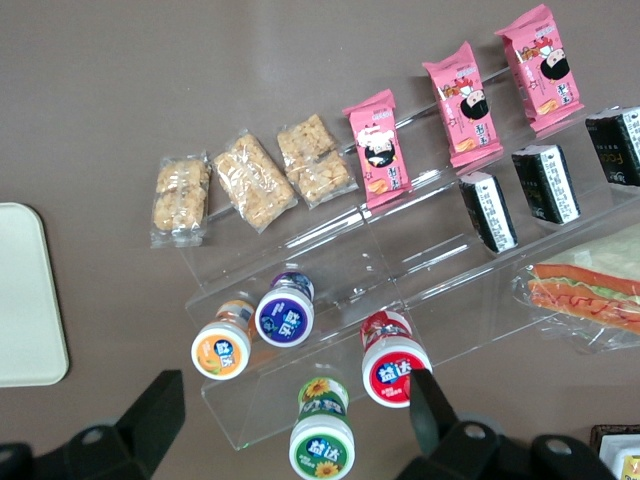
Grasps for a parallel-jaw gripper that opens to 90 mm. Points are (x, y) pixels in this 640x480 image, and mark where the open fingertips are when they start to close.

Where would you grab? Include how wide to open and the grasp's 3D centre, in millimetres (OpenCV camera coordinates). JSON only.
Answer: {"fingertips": [[350, 166], [404, 143]], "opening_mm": 70, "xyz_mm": [63, -102, 462]}

